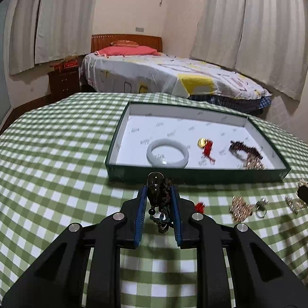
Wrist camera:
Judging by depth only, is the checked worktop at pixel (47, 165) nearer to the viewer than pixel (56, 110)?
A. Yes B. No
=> A.
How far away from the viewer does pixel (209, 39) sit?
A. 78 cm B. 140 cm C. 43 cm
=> B.
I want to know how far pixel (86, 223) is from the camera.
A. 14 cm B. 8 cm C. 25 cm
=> A.
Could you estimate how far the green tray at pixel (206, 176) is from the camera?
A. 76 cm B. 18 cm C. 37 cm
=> B.
